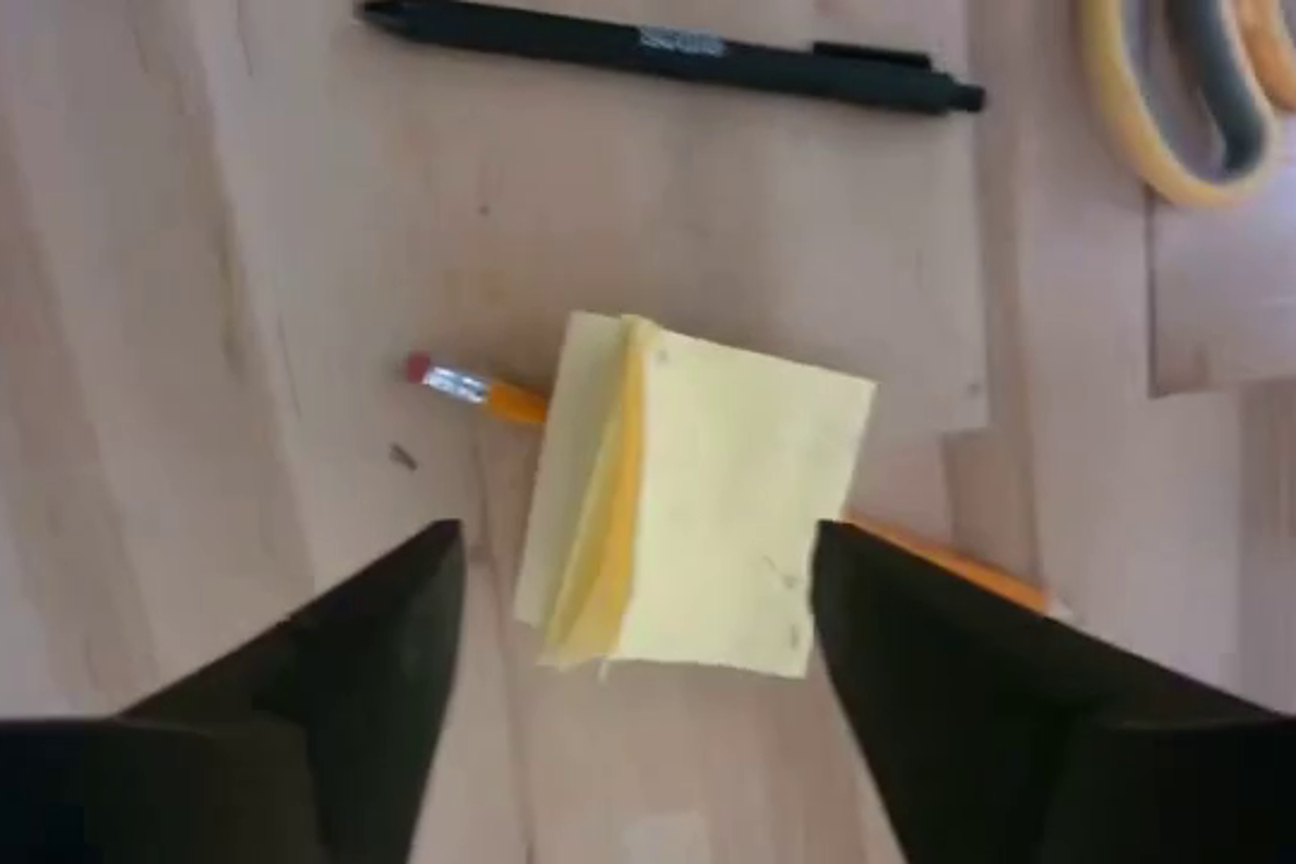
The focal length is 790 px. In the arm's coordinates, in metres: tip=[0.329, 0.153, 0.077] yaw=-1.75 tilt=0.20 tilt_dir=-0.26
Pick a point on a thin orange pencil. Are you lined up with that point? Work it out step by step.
Thin orange pencil: pixel (469, 387)
Spot straight below the gripper: (625, 467)
Error right in the image ≈ -0.036 m
Error up in the image ≈ 0.014 m
Image right, in the arm's axes = (cos(yaw), sin(yaw)) = (cos(-1.75), sin(-1.75)) = (-0.178, -0.984)
Image up, in the arm's axes = (-sin(yaw), cos(yaw)) = (0.984, -0.178)
Move = error right * image right + error up * image up = -0.036 * (-0.178, -0.984) + 0.014 * (0.984, -0.178) = (0.020, 0.033) m
Goal = tip + move = (0.329, 0.153) + (0.020, 0.033) = (0.349, 0.186) m
Length of the move = sqrt(0.020^2 + 0.033^2) = 0.039 m
Lined up (within 0.02 m)? 0.039 >= 0.02, so no
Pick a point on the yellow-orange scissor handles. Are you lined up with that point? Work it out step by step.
Yellow-orange scissor handles: pixel (1191, 97)
Spot straight below the gripper: (625, 467)
Error right in the image ≈ 0.140 m
Error up in the image ≈ 0.084 m
Image right, in the arm's axes = (cos(yaw), sin(yaw)) = (cos(-1.75), sin(-1.75)) = (-0.178, -0.984)
Image up, in the arm's axes = (-sin(yaw), cos(yaw)) = (0.984, -0.178)
Move = error right * image right + error up * image up = 0.140 * (-0.178, -0.984) + 0.084 * (0.984, -0.178) = (0.058, -0.153) m
Goal = tip + move = (0.329, 0.153) + (0.058, -0.153) = (0.387, 0.000) m
Length of the move = sqrt(0.058^2 + (-0.153)^2) = 0.164 m
Lined up (within 0.02 m)? 0.164 >= 0.02, so no
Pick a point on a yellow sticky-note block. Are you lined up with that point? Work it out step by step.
Yellow sticky-note block: pixel (702, 490)
Spot straight below the gripper: (625, 467)
Error right in the image ≈ 0.018 m
Error up in the image ≈ -0.008 m
Image right, in the arm's axes = (cos(yaw), sin(yaw)) = (cos(-1.75), sin(-1.75)) = (-0.178, -0.984)
Image up, in the arm's axes = (-sin(yaw), cos(yaw)) = (0.984, -0.178)
Move = error right * image right + error up * image up = 0.018 * (-0.178, -0.984) + (-0.008) * (0.984, -0.178) = (-0.011, -0.016) m
Goal = tip + move = (0.329, 0.153) + (-0.011, -0.016) = (0.318, 0.137) m
Length of the move = sqrt((-0.011)^2 + (-0.016)^2) = 0.019 m
Lined up (within 0.02 m)? 0.019 < 0.02, so yes
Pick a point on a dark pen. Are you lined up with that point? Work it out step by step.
Dark pen: pixel (670, 56)
Spot straight below the gripper: (625, 467)
Error right in the image ≈ 0.010 m
Error up in the image ≈ 0.088 m
Image right, in the arm's axes = (cos(yaw), sin(yaw)) = (cos(-1.75), sin(-1.75)) = (-0.178, -0.984)
Image up, in the arm's axes = (-sin(yaw), cos(yaw)) = (0.984, -0.178)
Move = error right * image right + error up * image up = 0.010 * (-0.178, -0.984) + 0.088 * (0.984, -0.178) = (0.085, -0.026) m
Goal = tip + move = (0.329, 0.153) + (0.085, -0.026) = (0.414, 0.127) m
Length of the move = sqrt(0.085^2 + (-0.026)^2) = 0.089 m
Lined up (within 0.02 m)? 0.089 >= 0.02, so no
